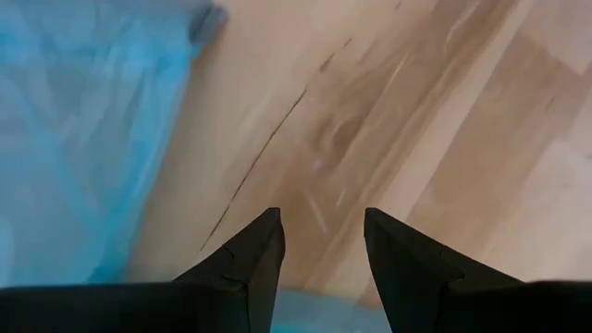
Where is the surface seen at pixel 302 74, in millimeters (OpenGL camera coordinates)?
(2, 47, -146)

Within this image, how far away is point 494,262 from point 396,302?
11.2 centimetres

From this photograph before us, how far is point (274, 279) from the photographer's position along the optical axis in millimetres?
89

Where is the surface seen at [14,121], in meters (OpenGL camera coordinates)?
(-0.121, 0.021, -0.127)

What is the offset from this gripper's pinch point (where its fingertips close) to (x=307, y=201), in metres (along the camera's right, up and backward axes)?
(-0.006, 0.004, -0.036)

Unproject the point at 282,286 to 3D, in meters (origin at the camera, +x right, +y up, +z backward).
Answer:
(-0.008, -0.056, -0.145)

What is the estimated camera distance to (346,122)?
0.15 meters

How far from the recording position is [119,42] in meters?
0.13

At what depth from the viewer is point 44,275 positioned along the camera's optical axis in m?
0.13

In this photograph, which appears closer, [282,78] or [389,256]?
[389,256]

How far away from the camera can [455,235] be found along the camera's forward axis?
15.5 centimetres

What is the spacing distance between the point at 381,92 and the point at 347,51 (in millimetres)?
26

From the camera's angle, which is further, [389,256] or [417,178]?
[417,178]

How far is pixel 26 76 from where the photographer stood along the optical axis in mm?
126

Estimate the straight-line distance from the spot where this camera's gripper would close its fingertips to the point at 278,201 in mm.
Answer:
40

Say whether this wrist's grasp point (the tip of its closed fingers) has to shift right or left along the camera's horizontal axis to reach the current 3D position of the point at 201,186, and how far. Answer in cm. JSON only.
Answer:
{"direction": "left", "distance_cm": 5.5}

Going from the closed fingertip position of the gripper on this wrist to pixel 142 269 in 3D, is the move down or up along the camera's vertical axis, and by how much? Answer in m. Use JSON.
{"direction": "down", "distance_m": 0.026}

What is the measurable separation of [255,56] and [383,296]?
0.12 meters

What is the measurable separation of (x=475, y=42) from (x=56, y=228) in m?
0.22

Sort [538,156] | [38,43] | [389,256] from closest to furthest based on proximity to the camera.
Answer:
[389,256] < [38,43] < [538,156]

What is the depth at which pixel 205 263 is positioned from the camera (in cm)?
6.5

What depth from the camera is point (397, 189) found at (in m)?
0.15

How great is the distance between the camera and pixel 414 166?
0.501 feet

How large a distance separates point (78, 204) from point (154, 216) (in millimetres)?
31

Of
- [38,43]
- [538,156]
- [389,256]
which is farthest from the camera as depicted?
[538,156]

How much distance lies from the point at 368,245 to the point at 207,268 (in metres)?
0.06
